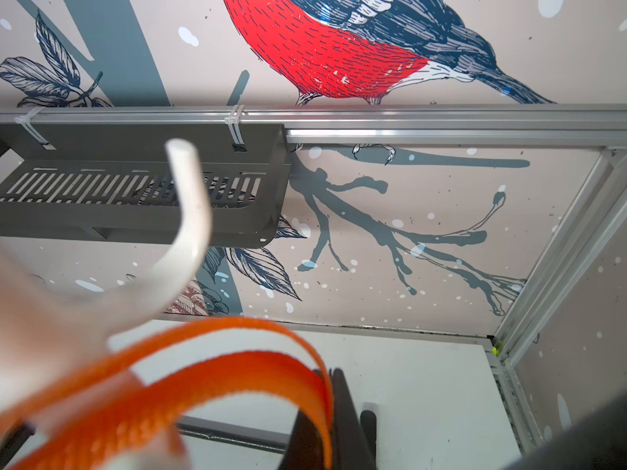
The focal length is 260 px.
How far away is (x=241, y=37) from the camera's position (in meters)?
0.316

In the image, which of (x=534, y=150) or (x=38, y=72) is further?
(x=38, y=72)

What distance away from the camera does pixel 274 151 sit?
0.942 feet

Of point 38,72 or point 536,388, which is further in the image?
point 536,388

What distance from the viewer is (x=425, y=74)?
30.0cm

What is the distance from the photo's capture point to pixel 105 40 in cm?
34.2

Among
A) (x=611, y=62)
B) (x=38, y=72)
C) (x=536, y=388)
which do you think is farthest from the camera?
(x=536, y=388)

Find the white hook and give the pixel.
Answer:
(192, 211)

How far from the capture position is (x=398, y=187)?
0.392 m

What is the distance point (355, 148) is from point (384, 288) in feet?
0.905

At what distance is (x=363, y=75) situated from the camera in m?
0.314

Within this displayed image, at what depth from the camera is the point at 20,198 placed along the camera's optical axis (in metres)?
0.363

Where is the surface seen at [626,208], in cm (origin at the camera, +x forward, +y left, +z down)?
(29.9, -37.8, -3.0)

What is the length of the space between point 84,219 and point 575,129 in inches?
20.89

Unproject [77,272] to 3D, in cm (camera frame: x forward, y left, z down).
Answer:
(63.2, 54.0, 8.1)

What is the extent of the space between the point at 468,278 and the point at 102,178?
1.946 feet

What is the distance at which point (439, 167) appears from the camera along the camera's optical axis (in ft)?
1.191

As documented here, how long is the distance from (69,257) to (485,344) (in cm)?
91.5
